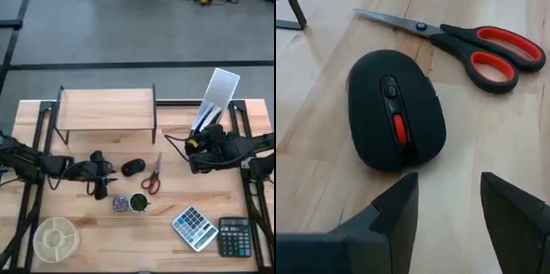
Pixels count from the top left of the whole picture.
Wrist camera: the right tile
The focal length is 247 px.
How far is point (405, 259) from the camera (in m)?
0.079
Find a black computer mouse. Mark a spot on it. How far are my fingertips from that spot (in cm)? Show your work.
Where the fingertips would meet: pixel (450, 182), depth ~ 11.0 cm
Black computer mouse: pixel (396, 118), depth ~ 15.1 cm
Forward = object depth - fingertip depth = 15.1 - 11.0 = 4.1 cm
Right of the fingertips ~ -2.9 cm
Down from the fingertips ~ -3.2 cm
Distance = sqrt(forward**2 + right**2 + down**2) = sqrt(4.1**2 + (-2.9)**2 + (-3.2)**2) = 6.0 cm
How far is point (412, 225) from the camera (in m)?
0.088
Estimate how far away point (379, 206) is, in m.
0.072
